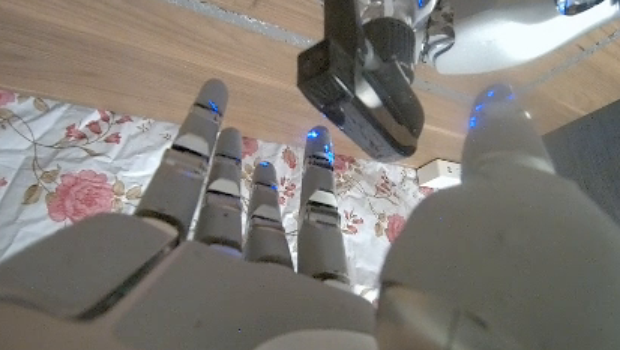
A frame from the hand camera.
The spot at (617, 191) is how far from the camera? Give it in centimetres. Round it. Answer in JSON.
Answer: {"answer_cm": 155}
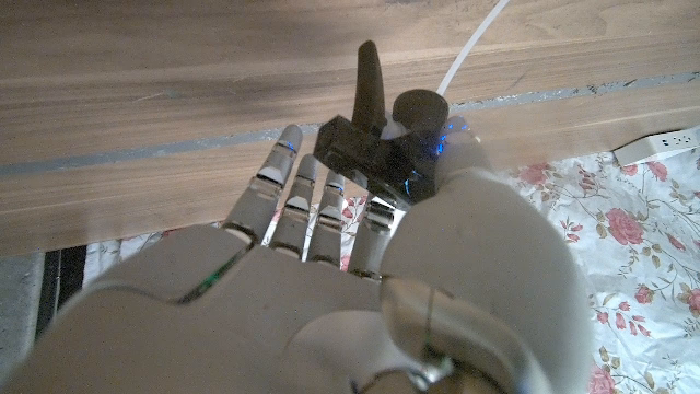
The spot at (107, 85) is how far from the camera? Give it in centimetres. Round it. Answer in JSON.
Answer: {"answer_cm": 17}
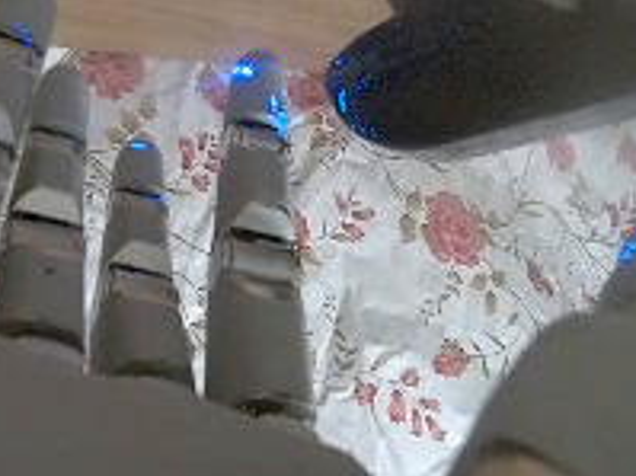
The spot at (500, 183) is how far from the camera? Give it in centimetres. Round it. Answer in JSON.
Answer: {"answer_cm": 86}
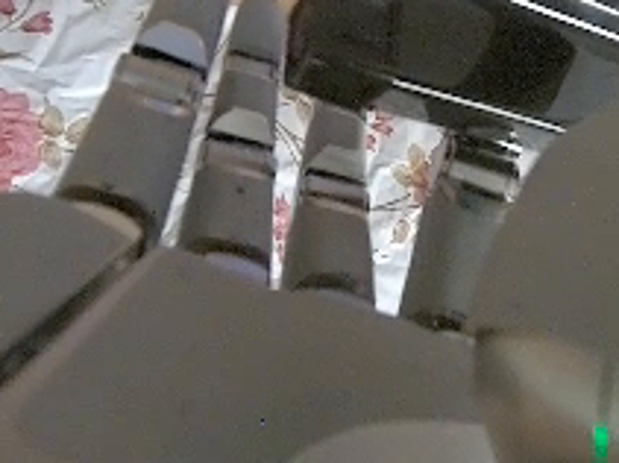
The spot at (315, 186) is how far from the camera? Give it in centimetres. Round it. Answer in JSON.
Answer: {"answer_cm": 14}
